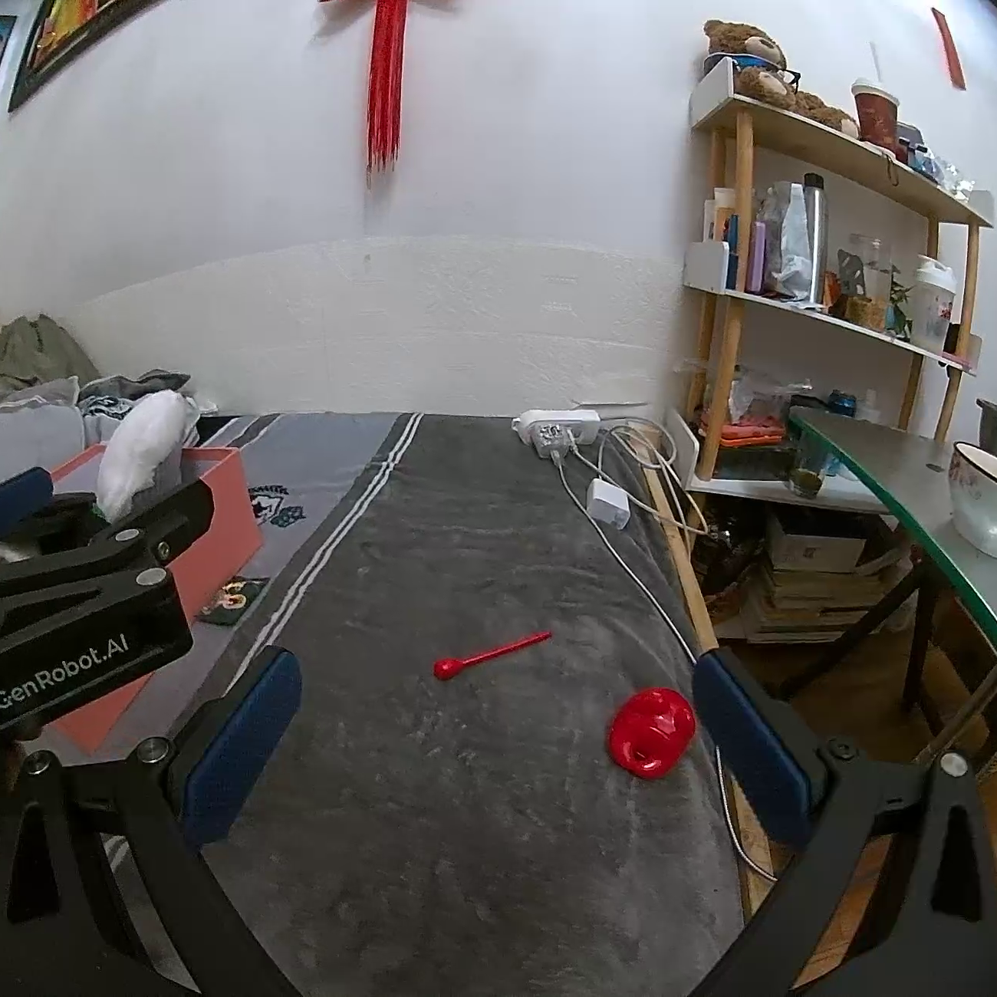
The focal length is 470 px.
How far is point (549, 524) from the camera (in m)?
0.539
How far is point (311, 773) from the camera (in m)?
0.276
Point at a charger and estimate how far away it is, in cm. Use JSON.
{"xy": [610, 503], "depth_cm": 55.3}
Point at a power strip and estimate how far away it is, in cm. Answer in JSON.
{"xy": [561, 430], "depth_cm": 68.3}
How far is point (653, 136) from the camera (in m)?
0.561
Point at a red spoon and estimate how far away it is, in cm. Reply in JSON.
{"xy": [491, 656], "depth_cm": 37.2}
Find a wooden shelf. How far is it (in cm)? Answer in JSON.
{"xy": [837, 231], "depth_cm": 54.0}
